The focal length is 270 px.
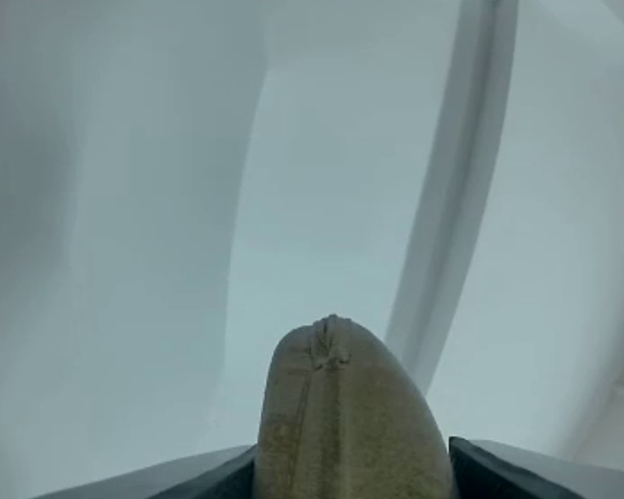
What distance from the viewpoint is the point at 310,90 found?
0.78 meters

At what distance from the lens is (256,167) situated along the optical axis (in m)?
0.78

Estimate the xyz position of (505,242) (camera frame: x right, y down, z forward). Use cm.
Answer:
(66.8, -5.1, 81.7)

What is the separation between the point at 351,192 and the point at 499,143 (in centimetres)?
52.1

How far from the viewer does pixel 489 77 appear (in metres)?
0.81

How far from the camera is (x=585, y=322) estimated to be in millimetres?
933

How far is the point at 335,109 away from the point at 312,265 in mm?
472

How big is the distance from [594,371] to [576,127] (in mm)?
1431

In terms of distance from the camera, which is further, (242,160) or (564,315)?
(564,315)

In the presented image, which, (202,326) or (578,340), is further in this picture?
(578,340)

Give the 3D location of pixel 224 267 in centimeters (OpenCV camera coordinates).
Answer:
(-24.9, 4.6, 76.7)

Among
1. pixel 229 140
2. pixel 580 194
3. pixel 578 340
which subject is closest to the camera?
pixel 229 140

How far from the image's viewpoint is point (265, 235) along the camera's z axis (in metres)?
0.81

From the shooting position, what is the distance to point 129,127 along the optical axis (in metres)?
0.36

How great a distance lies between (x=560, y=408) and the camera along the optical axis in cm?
101.3

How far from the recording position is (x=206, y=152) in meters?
0.62

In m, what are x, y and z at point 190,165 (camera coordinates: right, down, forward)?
(-0.254, -0.181, 0.564)

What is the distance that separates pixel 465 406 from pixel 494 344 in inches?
11.68

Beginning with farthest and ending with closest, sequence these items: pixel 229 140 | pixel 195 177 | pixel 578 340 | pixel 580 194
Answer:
pixel 578 340, pixel 580 194, pixel 229 140, pixel 195 177

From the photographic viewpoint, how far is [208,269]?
2.443ft

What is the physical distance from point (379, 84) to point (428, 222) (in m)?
0.47

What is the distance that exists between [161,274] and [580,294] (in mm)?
1603

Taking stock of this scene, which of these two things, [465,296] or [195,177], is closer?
[195,177]
